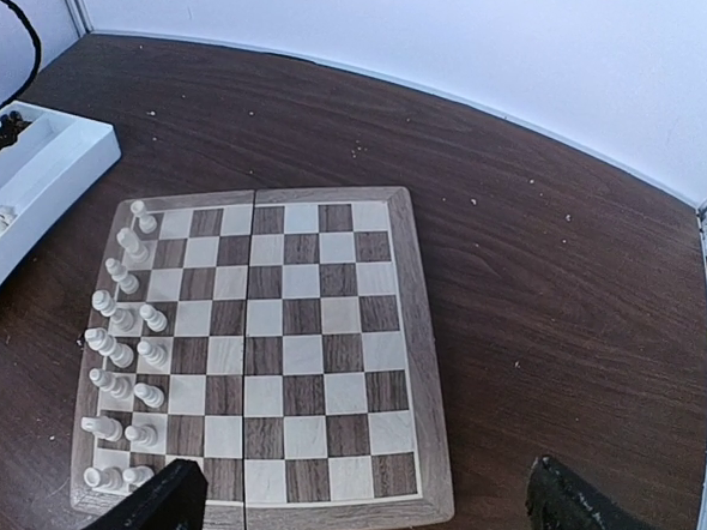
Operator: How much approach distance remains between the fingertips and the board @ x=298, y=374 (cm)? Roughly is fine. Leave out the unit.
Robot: 17
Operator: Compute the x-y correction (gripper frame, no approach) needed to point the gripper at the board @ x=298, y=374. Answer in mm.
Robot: 44 to the left / 98 down
